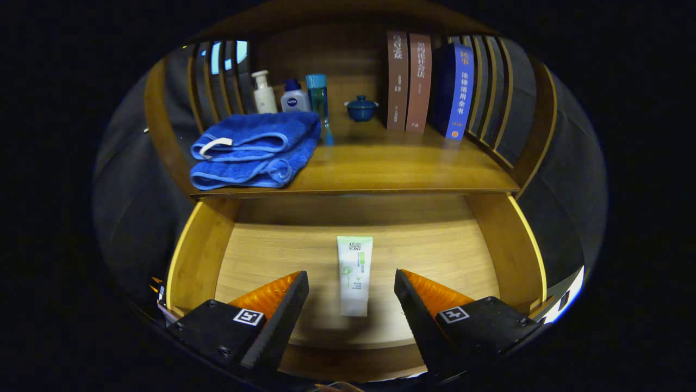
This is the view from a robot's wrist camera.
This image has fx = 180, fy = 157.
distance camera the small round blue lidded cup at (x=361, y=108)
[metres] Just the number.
0.31
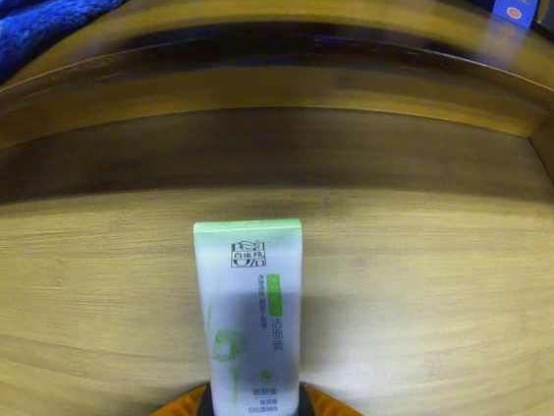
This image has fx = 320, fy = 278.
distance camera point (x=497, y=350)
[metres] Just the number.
0.13
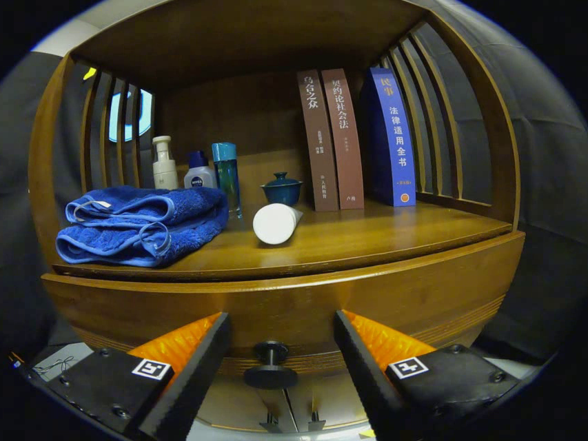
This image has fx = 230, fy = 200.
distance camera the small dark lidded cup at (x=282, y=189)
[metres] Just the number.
0.37
